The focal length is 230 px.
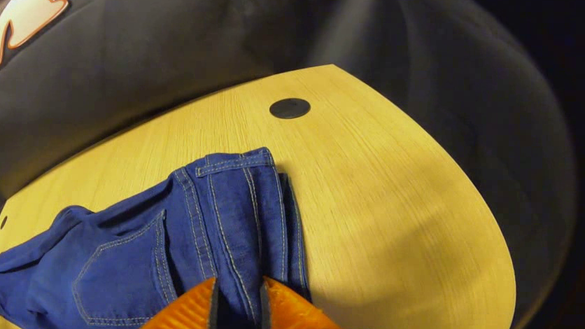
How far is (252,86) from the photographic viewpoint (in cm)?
37.1

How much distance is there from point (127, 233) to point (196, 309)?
13.1 cm

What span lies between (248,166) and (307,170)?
0.065m

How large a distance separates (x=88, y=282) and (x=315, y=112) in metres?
0.335

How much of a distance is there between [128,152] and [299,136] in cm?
26.4

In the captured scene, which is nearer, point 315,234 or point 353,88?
point 315,234

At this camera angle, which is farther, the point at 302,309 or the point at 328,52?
the point at 328,52

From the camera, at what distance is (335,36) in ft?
1.252

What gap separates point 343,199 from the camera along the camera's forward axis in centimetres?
18.8

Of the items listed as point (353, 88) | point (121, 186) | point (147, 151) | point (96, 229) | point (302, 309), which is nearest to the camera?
point (302, 309)

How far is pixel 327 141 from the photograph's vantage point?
24.4 centimetres

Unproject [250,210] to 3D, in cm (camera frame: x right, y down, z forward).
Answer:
(-2.8, 3.6, 15.0)

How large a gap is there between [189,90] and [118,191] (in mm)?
235

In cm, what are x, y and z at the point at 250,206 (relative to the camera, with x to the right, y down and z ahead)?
(-2.9, 3.3, 15.2)

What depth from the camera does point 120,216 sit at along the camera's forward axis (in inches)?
6.29

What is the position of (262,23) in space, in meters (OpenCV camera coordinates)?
(-0.032, -0.282, 0.315)

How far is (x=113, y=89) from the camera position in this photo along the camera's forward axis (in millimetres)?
277

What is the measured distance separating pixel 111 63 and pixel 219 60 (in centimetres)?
18.8

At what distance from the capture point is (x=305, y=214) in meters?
0.182

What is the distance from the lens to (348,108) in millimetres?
286

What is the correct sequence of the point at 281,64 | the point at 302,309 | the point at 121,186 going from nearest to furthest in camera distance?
the point at 302,309, the point at 121,186, the point at 281,64

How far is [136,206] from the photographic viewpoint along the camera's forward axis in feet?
0.542

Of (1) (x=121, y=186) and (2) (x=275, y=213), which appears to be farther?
(1) (x=121, y=186)
